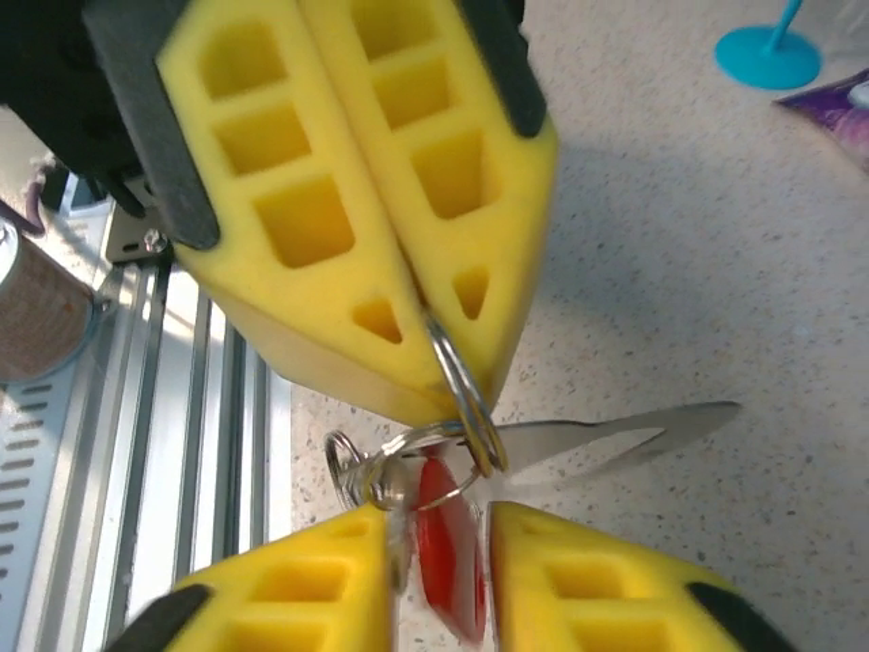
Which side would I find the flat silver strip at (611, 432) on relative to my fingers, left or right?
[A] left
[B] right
[B]
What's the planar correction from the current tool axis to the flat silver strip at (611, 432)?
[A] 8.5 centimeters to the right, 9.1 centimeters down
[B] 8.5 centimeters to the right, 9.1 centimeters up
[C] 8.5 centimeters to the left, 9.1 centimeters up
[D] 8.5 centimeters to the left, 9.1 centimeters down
[A]
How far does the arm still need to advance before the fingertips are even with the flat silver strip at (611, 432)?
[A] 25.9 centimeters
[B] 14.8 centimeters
[B]
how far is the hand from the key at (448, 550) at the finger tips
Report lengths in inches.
0.2 inches
